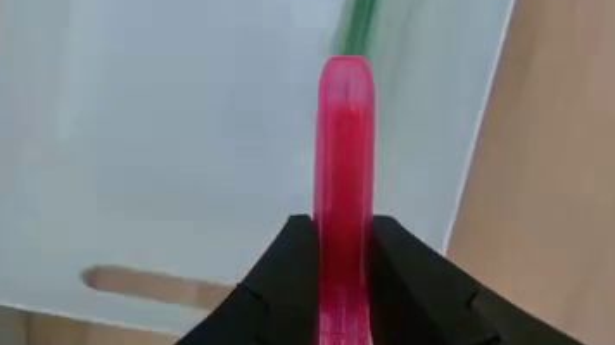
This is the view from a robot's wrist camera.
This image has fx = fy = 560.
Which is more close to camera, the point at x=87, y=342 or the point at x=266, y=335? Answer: point at x=266, y=335
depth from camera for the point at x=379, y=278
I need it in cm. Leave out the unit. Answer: 8.9
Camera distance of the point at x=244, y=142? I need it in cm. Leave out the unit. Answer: 22.2
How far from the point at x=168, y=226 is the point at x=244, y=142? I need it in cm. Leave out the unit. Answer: 4.4
